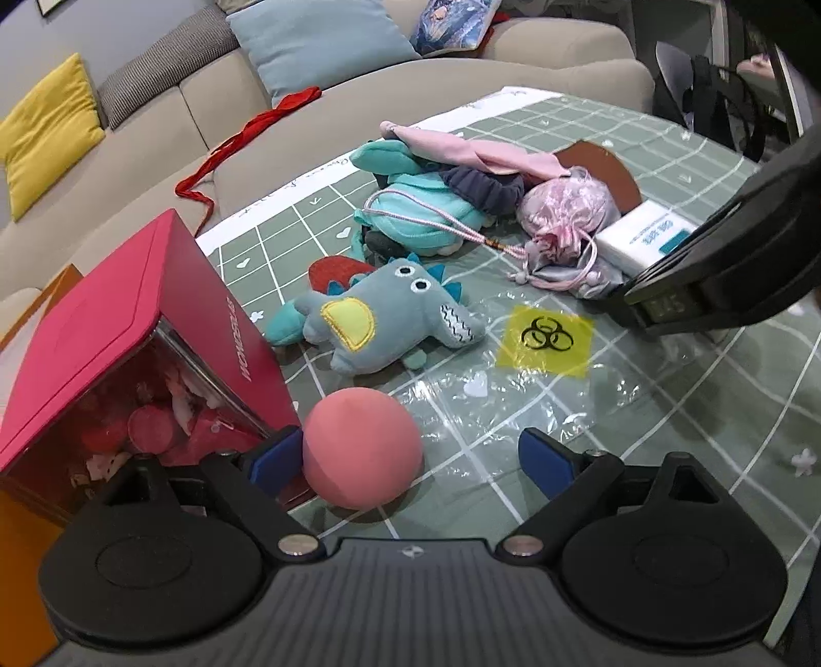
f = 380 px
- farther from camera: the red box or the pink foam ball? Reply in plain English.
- Between the red box and the pink foam ball, the one lying at greater depth is the pink foam ball.
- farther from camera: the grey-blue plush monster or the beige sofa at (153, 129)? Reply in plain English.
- Between the grey-blue plush monster and the beige sofa, the one lying at greater depth is the beige sofa.
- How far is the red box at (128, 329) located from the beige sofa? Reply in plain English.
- The direct distance between the red box and the beige sofa works out to 46 inches.
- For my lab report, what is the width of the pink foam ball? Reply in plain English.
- The width of the pink foam ball is 2 inches.
